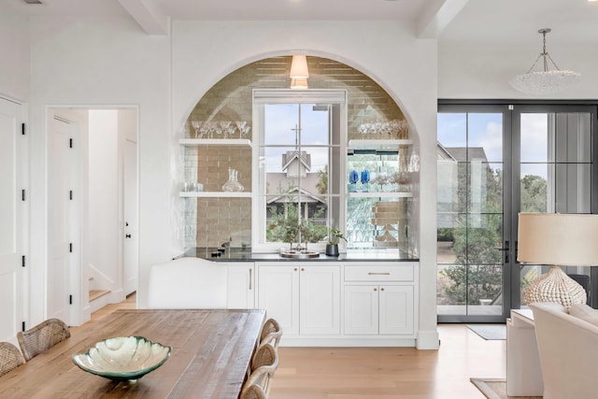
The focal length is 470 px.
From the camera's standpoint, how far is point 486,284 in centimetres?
508

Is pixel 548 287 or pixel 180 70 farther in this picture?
pixel 180 70

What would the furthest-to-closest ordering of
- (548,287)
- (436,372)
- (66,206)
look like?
1. (66,206)
2. (436,372)
3. (548,287)

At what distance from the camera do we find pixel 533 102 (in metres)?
5.08

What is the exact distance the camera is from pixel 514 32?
4.57 meters

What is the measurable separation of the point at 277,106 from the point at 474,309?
302 cm

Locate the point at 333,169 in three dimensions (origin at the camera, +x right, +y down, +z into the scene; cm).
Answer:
(36, -31, 496)

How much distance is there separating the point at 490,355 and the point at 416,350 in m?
0.63

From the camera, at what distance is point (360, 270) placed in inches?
167

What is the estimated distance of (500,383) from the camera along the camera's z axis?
344cm

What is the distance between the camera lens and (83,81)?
422cm

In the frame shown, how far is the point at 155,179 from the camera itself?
4.22 m

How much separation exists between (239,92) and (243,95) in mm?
48

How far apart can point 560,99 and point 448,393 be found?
11.4 feet

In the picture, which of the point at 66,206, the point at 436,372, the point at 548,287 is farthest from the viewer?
the point at 66,206

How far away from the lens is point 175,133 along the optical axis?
431cm

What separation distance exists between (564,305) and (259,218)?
9.67 ft

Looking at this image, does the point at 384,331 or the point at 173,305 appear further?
the point at 384,331

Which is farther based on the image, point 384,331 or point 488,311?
point 488,311

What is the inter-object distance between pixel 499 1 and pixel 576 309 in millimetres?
2558

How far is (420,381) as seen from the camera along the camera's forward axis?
3.49 meters

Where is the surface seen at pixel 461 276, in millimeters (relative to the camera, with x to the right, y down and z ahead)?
(1741, 823, 5086)

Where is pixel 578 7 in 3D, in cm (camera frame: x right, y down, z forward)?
(236, -161, 399)
